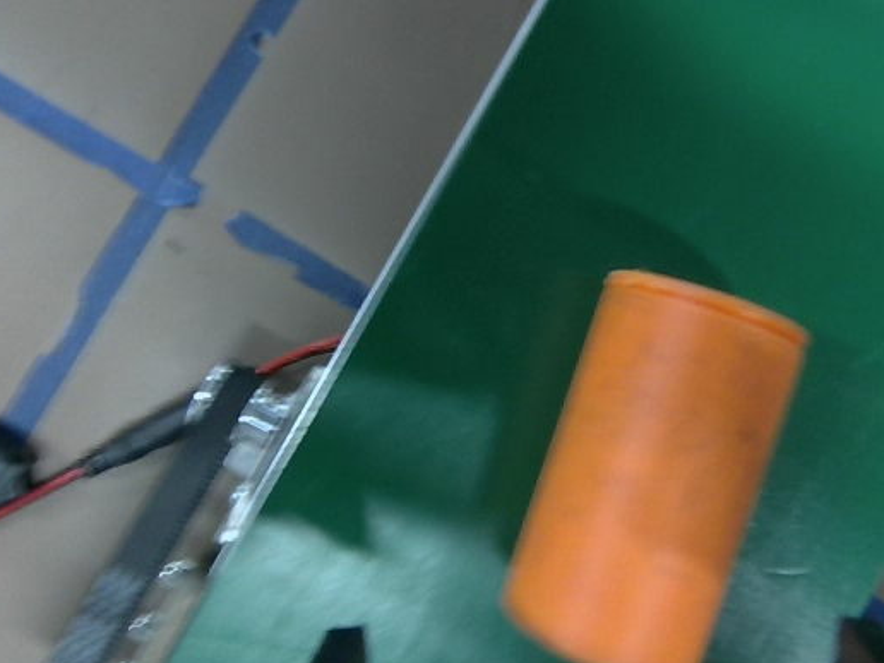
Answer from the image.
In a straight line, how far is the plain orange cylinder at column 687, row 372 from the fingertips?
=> Roughly 2.3 inches.
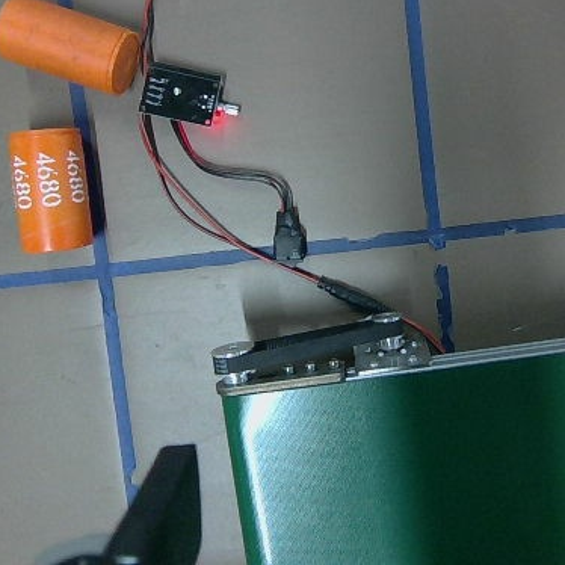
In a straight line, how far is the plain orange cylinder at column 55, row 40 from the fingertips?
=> Roughly 15.0 inches.
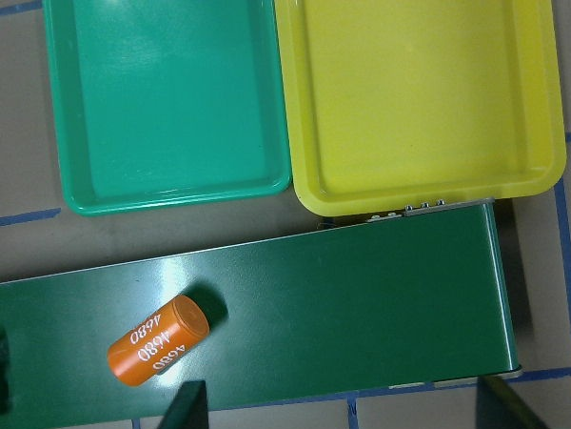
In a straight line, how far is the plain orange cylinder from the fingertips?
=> Roughly 11.1 inches.
